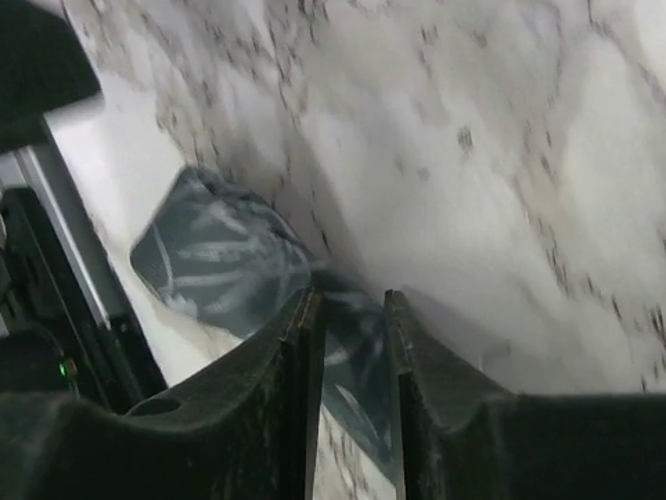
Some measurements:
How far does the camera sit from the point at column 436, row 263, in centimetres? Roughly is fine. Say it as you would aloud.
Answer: Fourteen centimetres
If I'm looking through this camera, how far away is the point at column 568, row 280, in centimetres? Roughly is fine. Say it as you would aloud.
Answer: Twelve centimetres
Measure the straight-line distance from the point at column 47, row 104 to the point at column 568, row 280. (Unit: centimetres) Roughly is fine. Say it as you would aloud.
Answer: Eleven centimetres
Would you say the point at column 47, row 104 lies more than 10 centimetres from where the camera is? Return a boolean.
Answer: False
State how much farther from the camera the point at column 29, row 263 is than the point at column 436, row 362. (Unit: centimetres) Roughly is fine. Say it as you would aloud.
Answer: Nineteen centimetres
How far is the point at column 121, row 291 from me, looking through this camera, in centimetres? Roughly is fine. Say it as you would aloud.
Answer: Twenty-six centimetres
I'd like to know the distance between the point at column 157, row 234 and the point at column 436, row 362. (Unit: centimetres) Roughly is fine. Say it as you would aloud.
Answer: Nine centimetres
